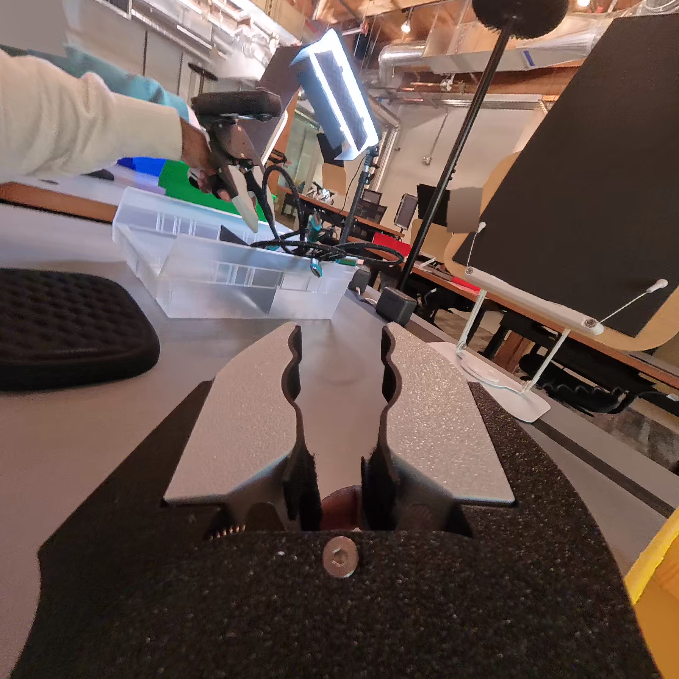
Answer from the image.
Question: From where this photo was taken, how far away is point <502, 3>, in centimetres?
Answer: about 133.7 cm

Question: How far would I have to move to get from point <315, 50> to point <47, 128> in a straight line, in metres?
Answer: about 0.755 m

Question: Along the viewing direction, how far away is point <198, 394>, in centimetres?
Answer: about 8.8 cm

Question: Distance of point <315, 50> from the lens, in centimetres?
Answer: about 82.1 cm

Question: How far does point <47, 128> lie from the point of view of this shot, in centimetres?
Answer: about 34.8 cm

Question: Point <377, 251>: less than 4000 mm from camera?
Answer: yes

